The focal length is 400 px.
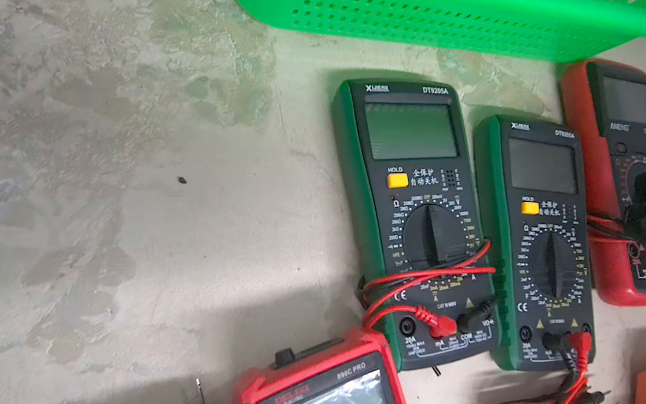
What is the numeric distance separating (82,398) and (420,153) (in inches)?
8.62

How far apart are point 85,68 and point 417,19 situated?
18.8 centimetres

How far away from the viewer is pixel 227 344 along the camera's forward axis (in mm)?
219

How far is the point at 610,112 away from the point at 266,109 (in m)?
0.264

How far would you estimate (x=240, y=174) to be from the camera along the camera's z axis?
24.3cm

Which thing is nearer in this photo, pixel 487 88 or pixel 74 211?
pixel 74 211

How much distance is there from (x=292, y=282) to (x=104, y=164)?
0.115m

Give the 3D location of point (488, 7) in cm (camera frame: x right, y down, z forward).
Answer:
(9.4, -10.1, 22.7)

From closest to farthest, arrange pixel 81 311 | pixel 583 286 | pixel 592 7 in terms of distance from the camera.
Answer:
pixel 81 311, pixel 592 7, pixel 583 286

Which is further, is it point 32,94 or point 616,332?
point 616,332

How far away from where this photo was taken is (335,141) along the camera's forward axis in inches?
10.41

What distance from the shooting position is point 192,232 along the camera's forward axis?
22.9 centimetres

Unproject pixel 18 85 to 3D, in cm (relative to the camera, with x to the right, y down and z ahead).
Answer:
(-15.2, -5.3, 22.5)

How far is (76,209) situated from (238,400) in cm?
12.4

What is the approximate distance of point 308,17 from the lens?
0.252 m

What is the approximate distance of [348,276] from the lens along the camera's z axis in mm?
245

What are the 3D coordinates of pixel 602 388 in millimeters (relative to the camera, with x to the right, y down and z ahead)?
(219, 137, 276)

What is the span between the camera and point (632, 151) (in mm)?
296

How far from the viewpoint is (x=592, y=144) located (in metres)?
0.299

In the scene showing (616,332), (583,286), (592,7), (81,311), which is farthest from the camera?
(616,332)

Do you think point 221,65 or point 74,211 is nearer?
point 74,211

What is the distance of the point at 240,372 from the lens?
0.217 m

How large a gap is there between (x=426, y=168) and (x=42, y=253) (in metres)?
0.208
